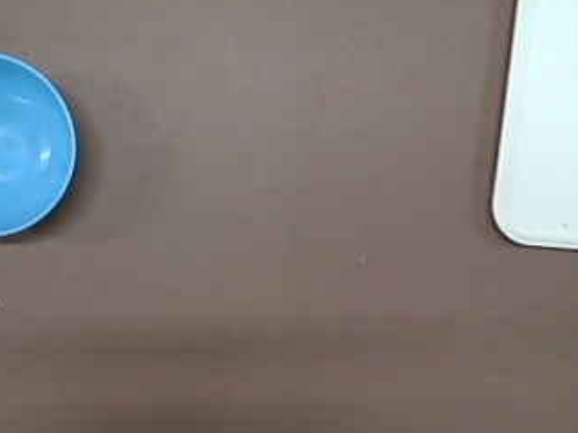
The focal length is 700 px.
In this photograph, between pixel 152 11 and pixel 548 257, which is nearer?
pixel 152 11

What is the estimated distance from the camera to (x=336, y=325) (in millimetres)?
582

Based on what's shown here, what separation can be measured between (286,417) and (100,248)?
210 millimetres

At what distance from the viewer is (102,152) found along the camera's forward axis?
0.557 m

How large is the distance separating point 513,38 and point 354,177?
0.552ft

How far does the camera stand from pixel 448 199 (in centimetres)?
58.7

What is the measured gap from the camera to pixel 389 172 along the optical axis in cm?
58.1

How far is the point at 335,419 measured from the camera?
23.02 inches

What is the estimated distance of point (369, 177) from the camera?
580mm

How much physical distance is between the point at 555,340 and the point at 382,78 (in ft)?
0.862

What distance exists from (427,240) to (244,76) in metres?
0.200

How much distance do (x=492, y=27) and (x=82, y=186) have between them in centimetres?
35.3

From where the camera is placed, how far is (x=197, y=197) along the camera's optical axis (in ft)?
1.857

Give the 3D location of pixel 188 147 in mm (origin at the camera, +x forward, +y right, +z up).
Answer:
(564, -81, 56)

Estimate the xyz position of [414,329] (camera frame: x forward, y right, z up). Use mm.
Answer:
(589, 104, -94)

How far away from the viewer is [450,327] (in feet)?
1.940

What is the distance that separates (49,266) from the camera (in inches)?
21.89

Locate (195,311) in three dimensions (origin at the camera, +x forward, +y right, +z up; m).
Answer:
(0.570, -0.077, -0.078)

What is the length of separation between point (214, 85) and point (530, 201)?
0.899 ft

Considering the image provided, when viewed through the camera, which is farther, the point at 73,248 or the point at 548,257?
the point at 548,257
